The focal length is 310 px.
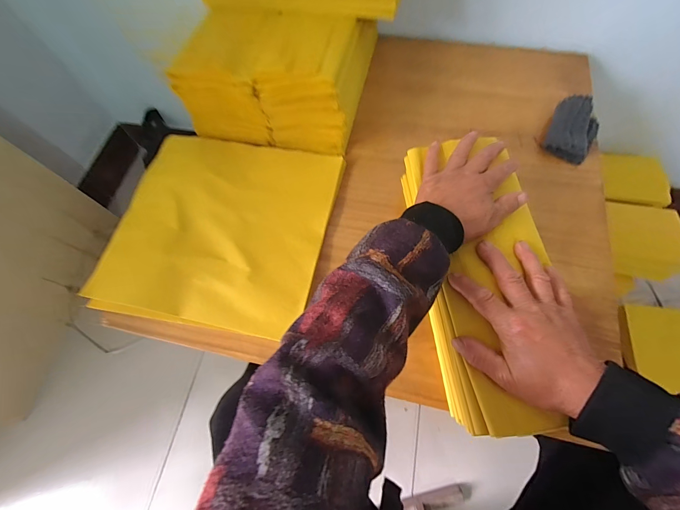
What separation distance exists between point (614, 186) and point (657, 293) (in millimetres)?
324

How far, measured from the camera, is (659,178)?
685mm

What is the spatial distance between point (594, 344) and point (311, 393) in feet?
1.30

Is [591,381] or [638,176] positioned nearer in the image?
[591,381]

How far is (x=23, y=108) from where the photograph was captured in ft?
2.69

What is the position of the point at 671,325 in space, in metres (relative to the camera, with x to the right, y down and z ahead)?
(0.777, 0.166, 0.733)

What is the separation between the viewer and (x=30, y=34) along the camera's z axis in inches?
32.64

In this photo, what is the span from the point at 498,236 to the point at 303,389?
266 mm

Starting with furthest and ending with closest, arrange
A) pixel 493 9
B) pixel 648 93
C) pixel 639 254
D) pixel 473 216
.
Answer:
1. pixel 493 9
2. pixel 648 93
3. pixel 639 254
4. pixel 473 216

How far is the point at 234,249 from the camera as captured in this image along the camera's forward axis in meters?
0.45

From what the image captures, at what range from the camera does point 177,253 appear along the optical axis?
17.59 inches

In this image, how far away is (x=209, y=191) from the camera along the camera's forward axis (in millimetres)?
489

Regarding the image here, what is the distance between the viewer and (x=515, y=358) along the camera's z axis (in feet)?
0.88

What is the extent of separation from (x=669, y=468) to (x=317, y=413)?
0.23 meters

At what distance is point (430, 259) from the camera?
267 millimetres

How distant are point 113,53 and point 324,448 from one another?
4.395 feet

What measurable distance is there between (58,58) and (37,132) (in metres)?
0.23

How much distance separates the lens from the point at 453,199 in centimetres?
32.1

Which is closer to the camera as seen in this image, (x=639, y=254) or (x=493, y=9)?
(x=639, y=254)

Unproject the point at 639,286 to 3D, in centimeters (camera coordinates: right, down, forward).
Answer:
(79.5, 8.3, 83.1)

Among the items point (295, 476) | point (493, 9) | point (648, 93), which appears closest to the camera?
point (295, 476)

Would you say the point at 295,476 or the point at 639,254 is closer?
the point at 295,476

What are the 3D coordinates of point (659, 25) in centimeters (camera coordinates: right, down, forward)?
(84.3, -60.5, 82.7)
